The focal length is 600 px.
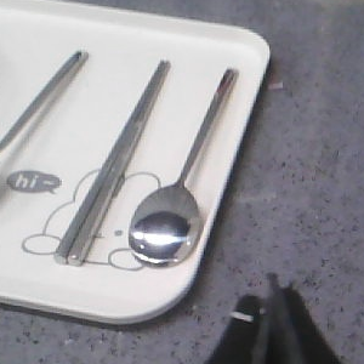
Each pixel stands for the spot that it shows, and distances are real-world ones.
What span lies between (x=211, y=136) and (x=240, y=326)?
0.963ft

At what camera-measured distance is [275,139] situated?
1.261 feet

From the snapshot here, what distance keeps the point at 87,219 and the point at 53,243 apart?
2.2 cm

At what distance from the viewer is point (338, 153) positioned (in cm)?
37.1

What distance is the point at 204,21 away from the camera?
496 mm

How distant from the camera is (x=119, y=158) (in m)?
0.37

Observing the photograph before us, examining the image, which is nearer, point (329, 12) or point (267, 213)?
point (267, 213)

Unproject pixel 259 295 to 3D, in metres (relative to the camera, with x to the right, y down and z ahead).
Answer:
(0.039, 0.057, 0.298)

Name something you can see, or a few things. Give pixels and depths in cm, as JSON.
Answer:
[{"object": "tray", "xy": [221, 49], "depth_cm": 46.0}]

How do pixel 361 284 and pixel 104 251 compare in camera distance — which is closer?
pixel 361 284

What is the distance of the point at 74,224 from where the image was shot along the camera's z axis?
1.091ft

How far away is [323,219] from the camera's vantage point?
1.088 ft

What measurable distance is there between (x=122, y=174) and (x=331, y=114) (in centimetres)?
14.8

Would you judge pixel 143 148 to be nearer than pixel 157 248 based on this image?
No

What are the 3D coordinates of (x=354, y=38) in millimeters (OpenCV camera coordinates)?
(139, -116, 470)

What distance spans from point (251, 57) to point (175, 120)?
0.296 ft

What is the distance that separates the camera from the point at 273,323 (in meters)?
0.10

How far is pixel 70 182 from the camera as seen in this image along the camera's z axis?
362 millimetres
